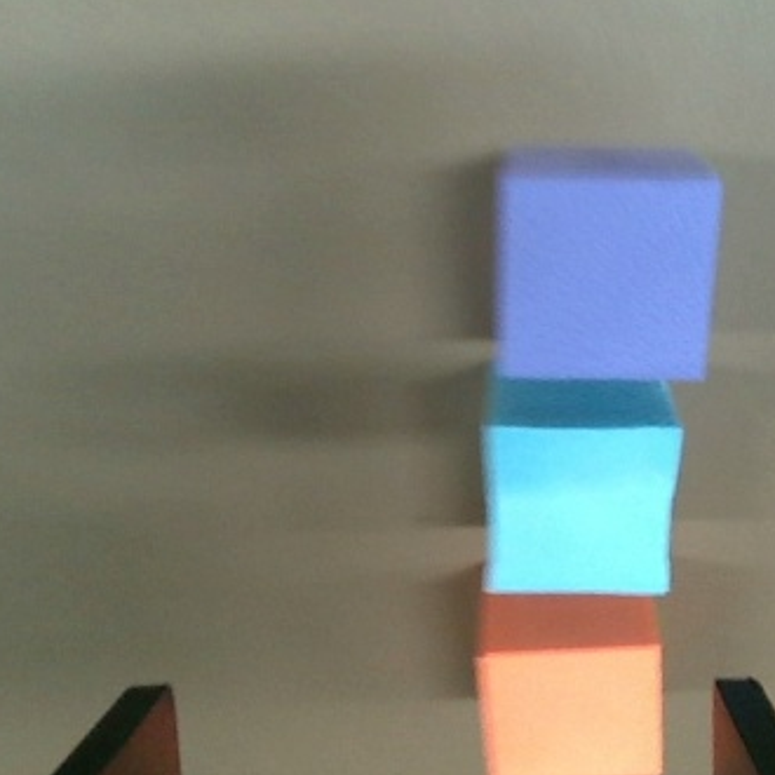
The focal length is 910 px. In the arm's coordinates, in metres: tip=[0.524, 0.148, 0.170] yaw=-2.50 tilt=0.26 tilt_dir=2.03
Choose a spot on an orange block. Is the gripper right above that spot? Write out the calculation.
Orange block: pixel (564, 665)
Where the gripper would land: (481, 440)
Error right in the picture ≈ 0.026 m
Error up in the picture ≈ -0.094 m
Picture right, in the arm's axes = (cos(yaw), sin(yaw)) = (cos(-2.50), sin(-2.50)) = (-0.801, -0.598)
Picture up, in the arm's axes = (-sin(yaw), cos(yaw)) = (0.598, -0.801)
Move = error right × picture right + error up × picture up = 0.026 × (-0.801, -0.598) + (-0.094) × (0.598, -0.801) = (-0.077, 0.060) m
Target = tip + move = (0.524, 0.148) + (-0.077, 0.060) = (0.447, 0.208) m
Length of the move = √((-0.077)² + 0.060²) = 0.098 m
Lined up (within 0.02 m)? 0.098 ≥ 0.02, so no
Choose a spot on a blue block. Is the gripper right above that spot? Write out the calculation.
Blue block: pixel (581, 454)
Where the gripper would land: (481, 440)
Error right in the picture ≈ 0.029 m
Error up in the picture ≈ -0.003 m
Picture right, in the arm's axes = (cos(yaw), sin(yaw)) = (cos(-2.50), sin(-2.50)) = (-0.801, -0.598)
Picture up, in the arm's axes = (-sin(yaw), cos(yaw)) = (0.598, -0.801)
Move = error right × picture right + error up × picture up = 0.029 × (-0.801, -0.598) + (-0.003) × (0.598, -0.801) = (-0.025, -0.015) m
Target = tip + move = (0.524, 0.148) + (-0.025, -0.015) = (0.499, 0.133) m
Length of the move = √((-0.025)² + (-0.015)²) = 0.029 m
Lined up (within 0.02 m)? 0.029 ≥ 0.02, so no
